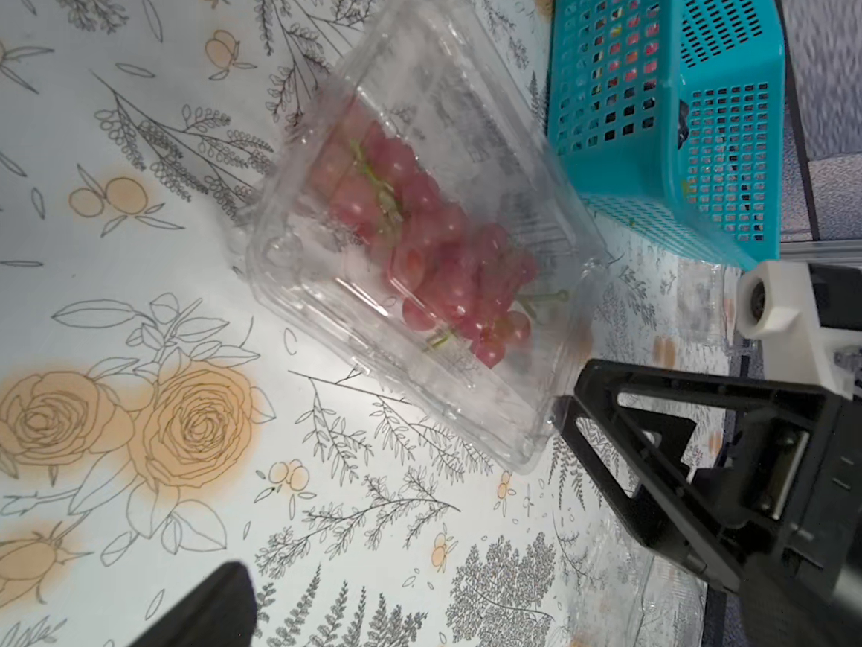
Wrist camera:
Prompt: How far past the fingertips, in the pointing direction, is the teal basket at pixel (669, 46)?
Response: around 23.2 cm

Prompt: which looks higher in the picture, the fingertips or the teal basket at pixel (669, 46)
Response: the teal basket at pixel (669, 46)

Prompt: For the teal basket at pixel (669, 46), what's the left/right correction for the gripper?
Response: right: 9.5 cm

